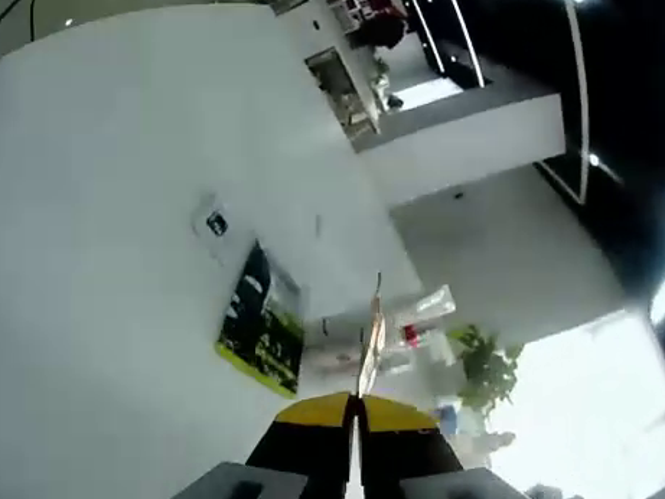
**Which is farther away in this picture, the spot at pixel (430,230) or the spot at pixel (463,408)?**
The spot at pixel (430,230)

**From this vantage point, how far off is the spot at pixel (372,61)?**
2.96 meters

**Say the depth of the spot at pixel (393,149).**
2.58 meters

